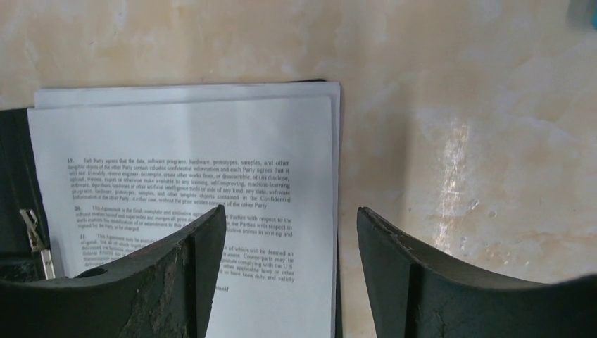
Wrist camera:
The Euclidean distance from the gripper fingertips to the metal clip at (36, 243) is 8.5 inches.
